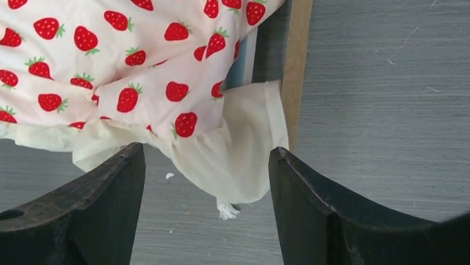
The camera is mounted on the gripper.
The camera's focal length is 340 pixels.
Which way is the strawberry-print blanket at (x=66, y=22) from the gripper, left or right?
Left
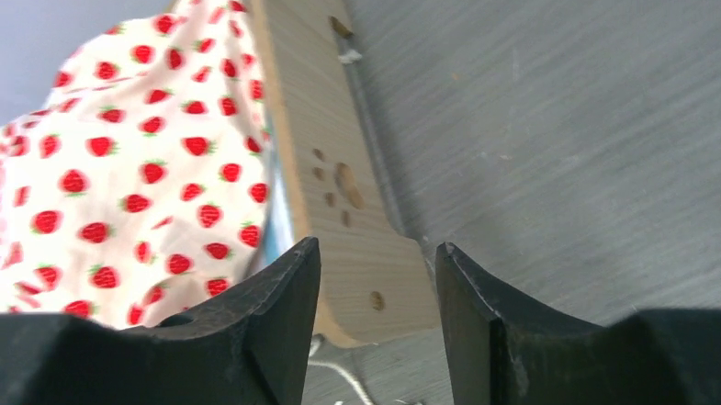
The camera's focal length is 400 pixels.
Which way is the strawberry-print blanket at (x=133, y=167) from the gripper, left or right?
Left
